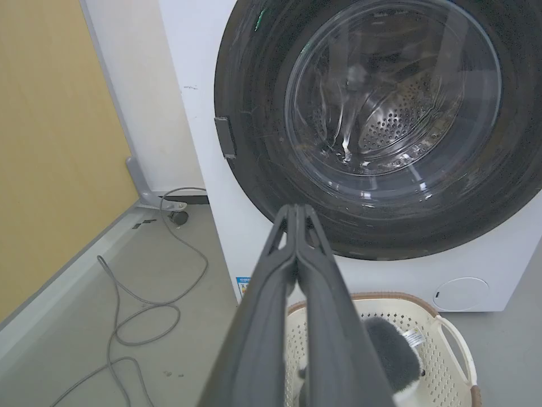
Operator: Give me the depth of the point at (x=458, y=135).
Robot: approx. 41.3 cm
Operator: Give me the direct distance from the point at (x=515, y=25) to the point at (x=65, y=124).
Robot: approx. 105.0 cm
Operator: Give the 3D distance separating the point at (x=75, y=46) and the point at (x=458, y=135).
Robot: approx. 104.6 cm
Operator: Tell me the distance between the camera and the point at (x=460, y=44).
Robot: approx. 33.3 cm
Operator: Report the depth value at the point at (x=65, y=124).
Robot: approx. 84.5 cm
